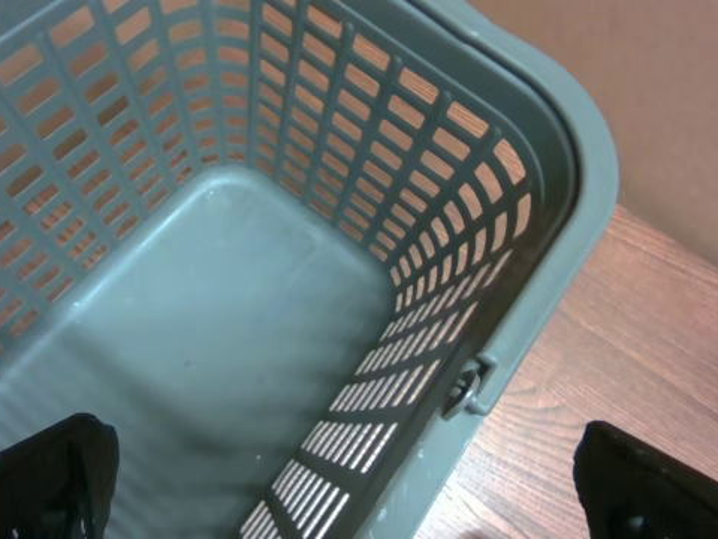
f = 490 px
Prompt: the depth at point (80, 339)?
A) 15.7 inches
B) 39.7 inches
C) 24.9 inches
Response: A

Prompt: the depth at point (685, 295)?
A) 22.0 inches
B) 10.2 inches
Response: A

Prompt: the depth at point (593, 174)?
A) 19.2 inches
B) 13.1 inches
C) 8.9 inches
Response: C

Prompt: the depth at point (570, 92)?
A) 9.4 inches
B) 15.2 inches
Response: A

